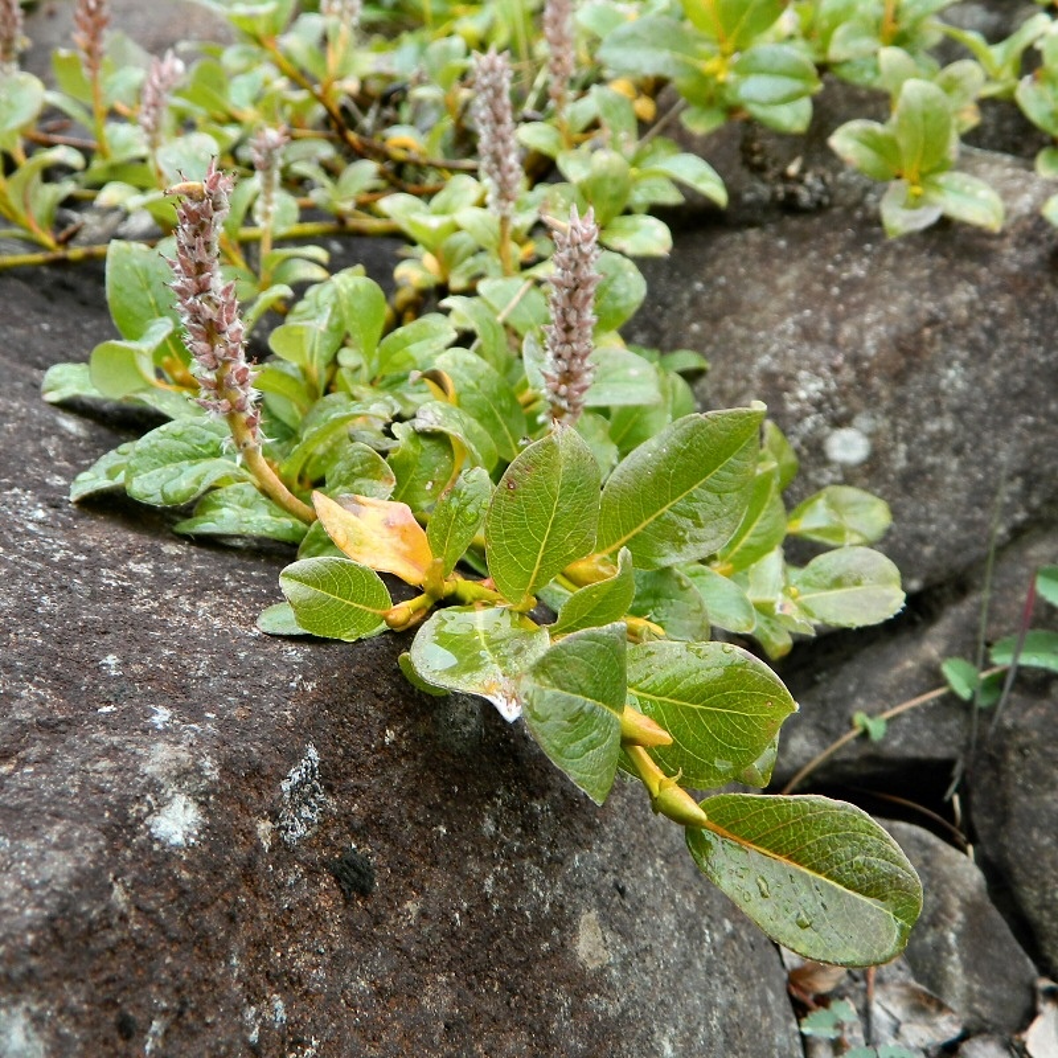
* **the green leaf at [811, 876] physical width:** 2.4 cm
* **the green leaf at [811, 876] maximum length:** 3.8 cm
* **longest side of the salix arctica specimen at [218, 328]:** 5.4 cm
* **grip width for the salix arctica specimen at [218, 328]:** 0.9 cm
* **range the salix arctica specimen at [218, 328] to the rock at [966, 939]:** 20.6 cm
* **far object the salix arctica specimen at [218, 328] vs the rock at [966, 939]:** The rock
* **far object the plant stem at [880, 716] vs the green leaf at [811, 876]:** The plant stem
